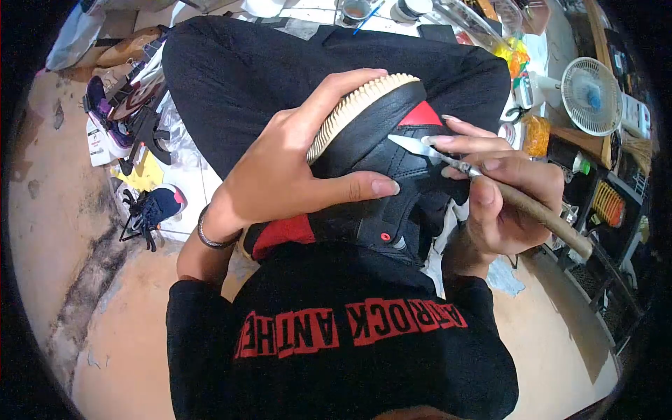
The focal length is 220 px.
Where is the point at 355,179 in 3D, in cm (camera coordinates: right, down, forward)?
(1.2, -1.8, 14.3)

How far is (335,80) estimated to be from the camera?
131 mm

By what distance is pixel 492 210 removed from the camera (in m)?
0.096

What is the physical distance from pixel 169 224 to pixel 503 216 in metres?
0.763

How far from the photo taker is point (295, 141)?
0.140 m

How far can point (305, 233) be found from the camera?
0.680 ft

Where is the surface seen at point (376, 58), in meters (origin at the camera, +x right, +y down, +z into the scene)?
(0.058, -0.223, 0.264)

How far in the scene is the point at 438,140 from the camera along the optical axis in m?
0.129

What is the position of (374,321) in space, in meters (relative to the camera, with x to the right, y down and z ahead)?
(0.037, 0.114, 0.187)

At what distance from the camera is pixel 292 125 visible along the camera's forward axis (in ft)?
0.448

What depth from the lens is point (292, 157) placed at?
143 millimetres

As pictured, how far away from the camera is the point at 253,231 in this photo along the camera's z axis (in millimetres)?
219

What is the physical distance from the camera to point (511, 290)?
0.498m
